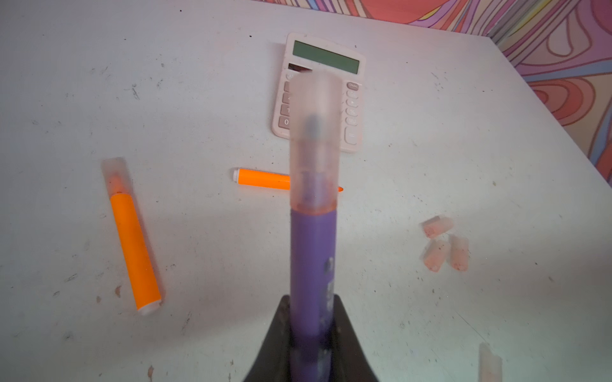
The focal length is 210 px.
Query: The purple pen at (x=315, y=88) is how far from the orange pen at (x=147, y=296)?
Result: 19 centimetres or so.
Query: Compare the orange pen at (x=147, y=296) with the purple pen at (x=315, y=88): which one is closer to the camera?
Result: The purple pen is closest.
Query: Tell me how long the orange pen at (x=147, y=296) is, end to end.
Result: Probably 14 centimetres.
